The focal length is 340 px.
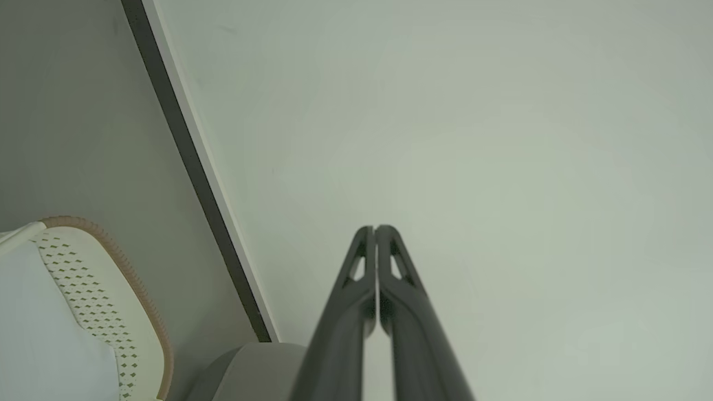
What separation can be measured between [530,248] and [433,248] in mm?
221

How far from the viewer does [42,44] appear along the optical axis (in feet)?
1.52

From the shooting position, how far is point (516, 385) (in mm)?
970

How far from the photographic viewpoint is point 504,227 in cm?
73.3

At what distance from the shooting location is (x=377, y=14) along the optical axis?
574 millimetres

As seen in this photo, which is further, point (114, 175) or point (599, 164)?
point (599, 164)

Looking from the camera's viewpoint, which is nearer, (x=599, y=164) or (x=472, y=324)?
(x=599, y=164)

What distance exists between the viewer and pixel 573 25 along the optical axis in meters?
0.55

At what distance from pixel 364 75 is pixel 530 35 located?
293mm

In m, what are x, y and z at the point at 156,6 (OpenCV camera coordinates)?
(-0.355, -0.346, 0.600)

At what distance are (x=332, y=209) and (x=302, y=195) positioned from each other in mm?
74

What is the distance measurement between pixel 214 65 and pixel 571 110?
677mm

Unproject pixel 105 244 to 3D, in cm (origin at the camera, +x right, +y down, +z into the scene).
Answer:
(-28.2, 5.0, 37.6)

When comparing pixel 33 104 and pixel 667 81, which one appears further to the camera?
pixel 667 81

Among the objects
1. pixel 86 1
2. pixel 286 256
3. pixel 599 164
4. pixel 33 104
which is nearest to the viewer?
pixel 33 104

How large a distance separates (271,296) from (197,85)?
21.78 inches

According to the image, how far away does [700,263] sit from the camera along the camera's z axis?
71.7cm

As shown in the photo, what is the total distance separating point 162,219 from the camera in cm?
67.2

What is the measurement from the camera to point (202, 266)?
2.565 ft

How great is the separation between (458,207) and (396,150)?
0.620ft

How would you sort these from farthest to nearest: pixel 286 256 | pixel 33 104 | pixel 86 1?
pixel 286 256
pixel 86 1
pixel 33 104

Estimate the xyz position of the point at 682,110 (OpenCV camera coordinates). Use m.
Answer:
(0.608, -0.170, 0.583)

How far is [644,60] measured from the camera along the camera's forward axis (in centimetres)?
55.7
